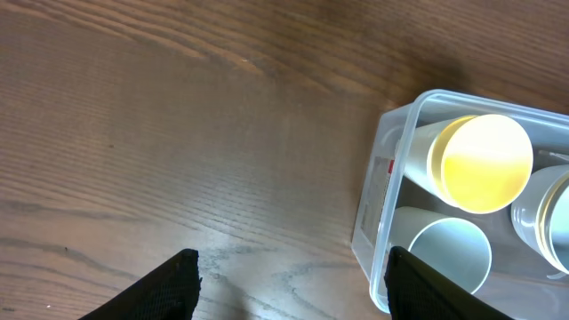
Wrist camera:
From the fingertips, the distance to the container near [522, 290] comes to 0.41 m.
